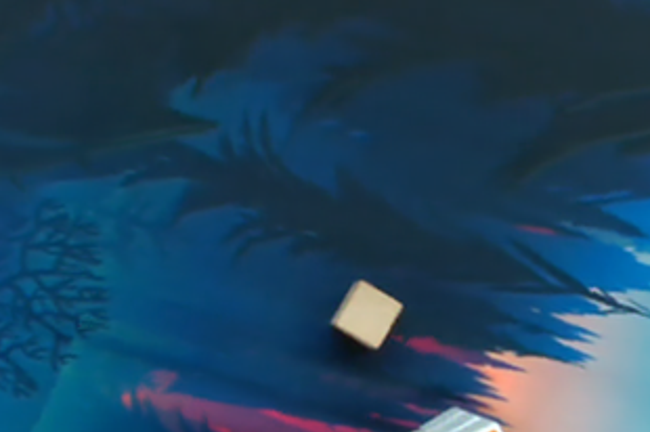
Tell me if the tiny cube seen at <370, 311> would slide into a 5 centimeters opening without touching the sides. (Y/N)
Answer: Y
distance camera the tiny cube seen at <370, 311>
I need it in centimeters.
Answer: 37.2 centimeters
